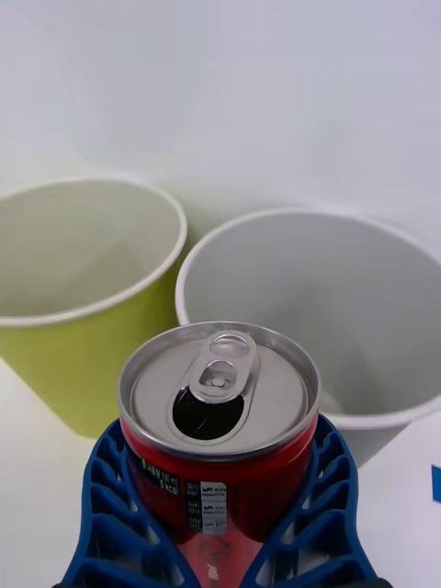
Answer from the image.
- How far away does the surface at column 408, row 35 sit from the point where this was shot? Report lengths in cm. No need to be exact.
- Estimated at 23 cm.
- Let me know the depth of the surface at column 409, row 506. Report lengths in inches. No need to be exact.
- It's about 14 in away.
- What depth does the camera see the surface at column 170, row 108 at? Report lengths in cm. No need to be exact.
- Maybe 29 cm.
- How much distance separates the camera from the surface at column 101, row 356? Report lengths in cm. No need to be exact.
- Estimated at 28 cm.
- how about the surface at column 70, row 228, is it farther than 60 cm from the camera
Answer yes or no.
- No.
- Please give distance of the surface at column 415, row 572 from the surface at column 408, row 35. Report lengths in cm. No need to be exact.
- The distance is about 43 cm.
